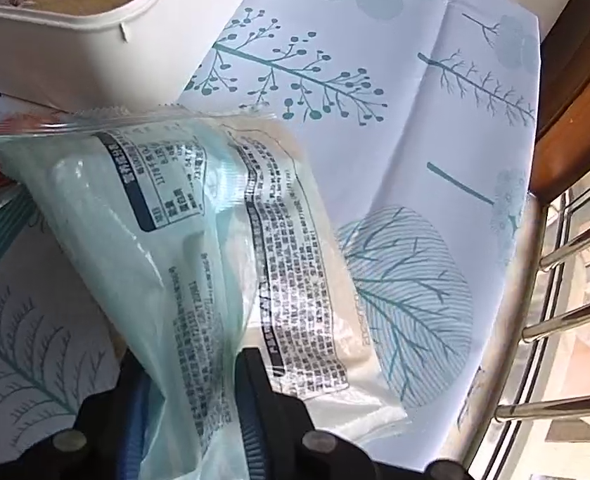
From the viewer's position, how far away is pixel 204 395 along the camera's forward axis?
0.107m

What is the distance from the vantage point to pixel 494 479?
0.475 meters

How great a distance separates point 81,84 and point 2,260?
0.096m

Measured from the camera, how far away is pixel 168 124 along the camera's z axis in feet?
0.443

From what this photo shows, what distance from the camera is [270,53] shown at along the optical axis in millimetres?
241

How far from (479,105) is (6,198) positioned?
0.930ft

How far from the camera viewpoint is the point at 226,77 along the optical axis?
0.230m

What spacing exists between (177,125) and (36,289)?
109 mm

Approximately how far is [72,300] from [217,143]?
10.1cm

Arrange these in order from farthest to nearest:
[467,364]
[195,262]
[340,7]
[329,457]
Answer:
[340,7]
[467,364]
[195,262]
[329,457]

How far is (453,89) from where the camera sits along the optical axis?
250mm

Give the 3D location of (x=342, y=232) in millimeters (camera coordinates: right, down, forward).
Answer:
(23, -3, 204)

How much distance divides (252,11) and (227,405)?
0.241 m

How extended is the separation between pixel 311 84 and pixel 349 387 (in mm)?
169

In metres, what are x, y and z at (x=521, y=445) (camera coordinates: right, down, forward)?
(0.337, 0.276, 0.498)

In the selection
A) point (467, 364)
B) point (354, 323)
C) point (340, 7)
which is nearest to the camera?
point (354, 323)

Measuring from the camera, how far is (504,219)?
220mm

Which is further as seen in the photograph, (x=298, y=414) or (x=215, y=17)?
(x=215, y=17)

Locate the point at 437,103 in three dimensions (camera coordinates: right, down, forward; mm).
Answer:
(90, -80, 243)

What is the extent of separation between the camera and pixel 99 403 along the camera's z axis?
8.3cm

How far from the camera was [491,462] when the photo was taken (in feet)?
1.596

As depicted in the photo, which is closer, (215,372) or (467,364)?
(215,372)

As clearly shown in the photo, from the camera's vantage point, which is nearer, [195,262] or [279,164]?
[195,262]
